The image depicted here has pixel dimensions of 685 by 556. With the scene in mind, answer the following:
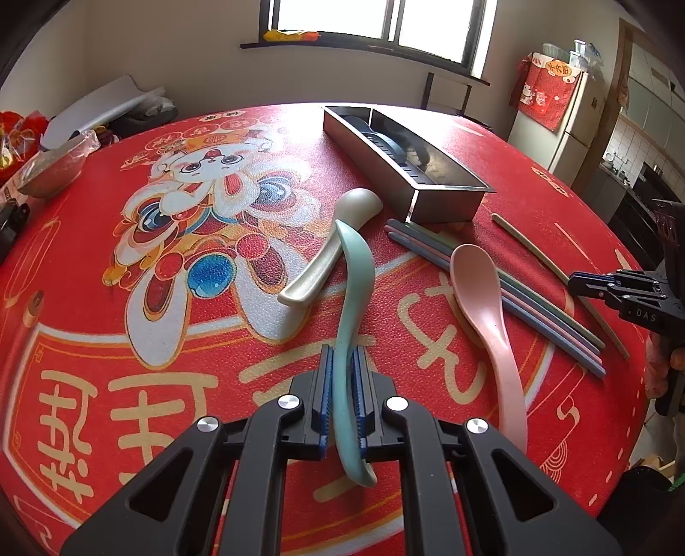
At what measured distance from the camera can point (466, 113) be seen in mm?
1369

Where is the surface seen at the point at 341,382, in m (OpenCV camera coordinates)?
(0.001, 0.041, 0.105)

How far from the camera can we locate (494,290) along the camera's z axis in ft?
0.51

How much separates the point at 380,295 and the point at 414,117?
0.55 m

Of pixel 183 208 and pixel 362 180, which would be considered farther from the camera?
pixel 362 180

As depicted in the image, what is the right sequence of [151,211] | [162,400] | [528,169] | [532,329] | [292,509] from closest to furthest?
[292,509] → [162,400] → [532,329] → [151,211] → [528,169]

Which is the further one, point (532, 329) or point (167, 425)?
point (532, 329)

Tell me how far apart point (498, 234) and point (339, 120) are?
0.23m

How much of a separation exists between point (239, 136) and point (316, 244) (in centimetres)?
27.9

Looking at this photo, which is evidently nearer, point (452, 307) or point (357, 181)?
point (452, 307)

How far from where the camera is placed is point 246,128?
36.5 cm

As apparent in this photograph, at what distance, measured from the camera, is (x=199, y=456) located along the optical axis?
48 mm

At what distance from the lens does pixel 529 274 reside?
0.20 m

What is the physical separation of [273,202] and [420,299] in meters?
0.15

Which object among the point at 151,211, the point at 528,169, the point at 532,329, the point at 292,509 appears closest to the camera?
the point at 292,509

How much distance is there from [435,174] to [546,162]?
68.78 inches

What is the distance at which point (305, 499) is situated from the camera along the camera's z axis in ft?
0.28

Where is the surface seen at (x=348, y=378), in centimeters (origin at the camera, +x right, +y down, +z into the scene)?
(0.3, 4.0, 10.8)

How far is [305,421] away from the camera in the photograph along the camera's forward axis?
0.07 metres

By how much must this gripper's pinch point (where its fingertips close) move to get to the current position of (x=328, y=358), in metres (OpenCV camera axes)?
(-0.005, -0.004, -0.023)

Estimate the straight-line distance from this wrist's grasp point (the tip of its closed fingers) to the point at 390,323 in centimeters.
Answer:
3.7

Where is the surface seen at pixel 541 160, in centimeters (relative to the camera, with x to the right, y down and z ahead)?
(138.1, -85.2, 126.4)

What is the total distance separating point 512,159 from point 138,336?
66.7cm

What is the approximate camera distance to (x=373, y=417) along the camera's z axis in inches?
2.85

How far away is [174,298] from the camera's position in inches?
5.70

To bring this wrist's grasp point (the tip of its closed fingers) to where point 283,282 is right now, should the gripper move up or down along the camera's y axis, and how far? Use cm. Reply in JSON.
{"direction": "up", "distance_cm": 3.6}

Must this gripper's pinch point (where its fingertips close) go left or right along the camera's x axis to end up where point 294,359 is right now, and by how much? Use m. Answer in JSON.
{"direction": "left", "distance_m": 0.023}
